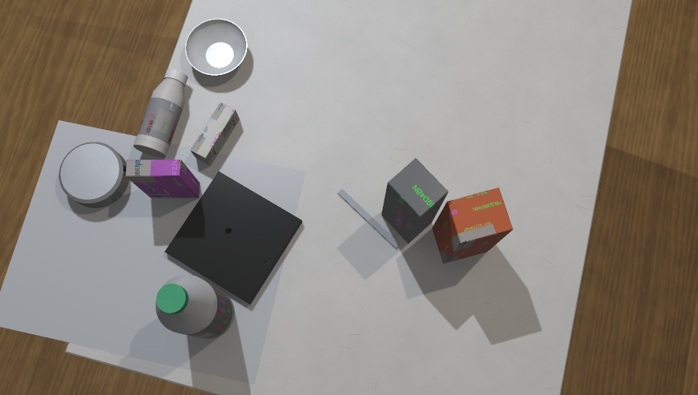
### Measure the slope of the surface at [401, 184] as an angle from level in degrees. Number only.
0

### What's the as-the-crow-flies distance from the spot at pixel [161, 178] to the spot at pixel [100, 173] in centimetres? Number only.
12

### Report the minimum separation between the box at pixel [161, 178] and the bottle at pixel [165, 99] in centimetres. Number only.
3

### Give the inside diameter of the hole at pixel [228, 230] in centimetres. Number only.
1

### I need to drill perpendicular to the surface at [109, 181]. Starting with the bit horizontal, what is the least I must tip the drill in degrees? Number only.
89

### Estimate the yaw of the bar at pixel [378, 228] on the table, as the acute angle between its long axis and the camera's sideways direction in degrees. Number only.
45

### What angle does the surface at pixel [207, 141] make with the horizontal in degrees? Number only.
0

